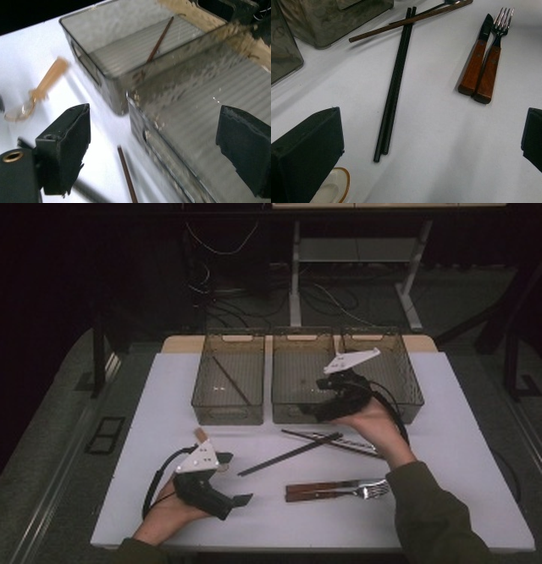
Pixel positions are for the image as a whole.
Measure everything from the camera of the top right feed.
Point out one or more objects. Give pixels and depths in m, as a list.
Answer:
- knife (477,59): 0.205 m
- wooden-handled spoon (429,13): 0.267 m

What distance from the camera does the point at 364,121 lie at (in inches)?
6.21

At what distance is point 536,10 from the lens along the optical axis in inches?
12.96

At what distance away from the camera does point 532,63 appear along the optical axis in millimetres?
227

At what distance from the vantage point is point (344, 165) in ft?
0.44

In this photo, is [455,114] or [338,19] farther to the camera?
[338,19]

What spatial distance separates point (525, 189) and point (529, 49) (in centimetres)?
19.8

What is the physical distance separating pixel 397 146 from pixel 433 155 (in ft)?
0.10

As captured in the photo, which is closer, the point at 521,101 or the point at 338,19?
the point at 521,101

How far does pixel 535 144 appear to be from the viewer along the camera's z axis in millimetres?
73

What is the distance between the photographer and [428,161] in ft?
0.45

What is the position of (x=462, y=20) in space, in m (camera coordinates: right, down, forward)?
(0.089, -0.129, 0.285)

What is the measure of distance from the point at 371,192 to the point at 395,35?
0.19 meters

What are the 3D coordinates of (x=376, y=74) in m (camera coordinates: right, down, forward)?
(-0.031, -0.029, 0.194)

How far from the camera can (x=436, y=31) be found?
0.26m

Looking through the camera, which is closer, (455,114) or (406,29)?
(455,114)

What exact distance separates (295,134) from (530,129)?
0.09m

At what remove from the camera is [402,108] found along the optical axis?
16.9 cm
